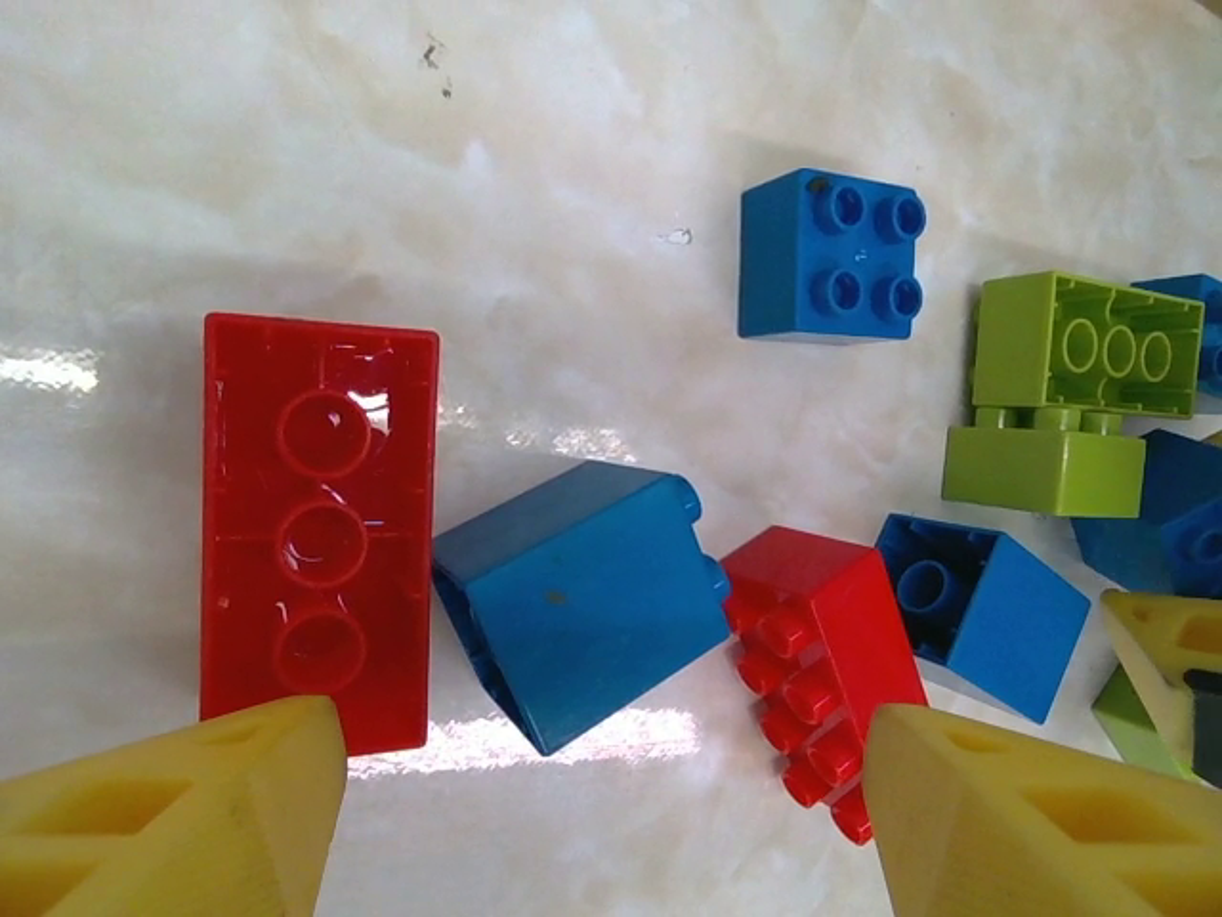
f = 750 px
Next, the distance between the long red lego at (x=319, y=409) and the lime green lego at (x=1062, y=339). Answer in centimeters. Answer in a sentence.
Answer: The lime green lego at (x=1062, y=339) lies at a distance from the long red lego at (x=319, y=409) of about 16.7 cm.
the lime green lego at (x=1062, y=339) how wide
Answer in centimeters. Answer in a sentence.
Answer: Width-wise, the lime green lego at (x=1062, y=339) comes in at 3.1 cm.
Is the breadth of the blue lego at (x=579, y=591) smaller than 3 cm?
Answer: nope
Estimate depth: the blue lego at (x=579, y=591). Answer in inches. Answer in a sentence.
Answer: In camera coordinates, the blue lego at (x=579, y=591) has a depth of 4.6 in.
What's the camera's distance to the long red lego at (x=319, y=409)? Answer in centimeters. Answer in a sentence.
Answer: Looking through the camera, the long red lego at (x=319, y=409) is about 10.7 cm away.
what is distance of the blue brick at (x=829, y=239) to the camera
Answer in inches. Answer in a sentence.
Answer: The blue brick at (x=829, y=239) sits 5.8 in from the camera.
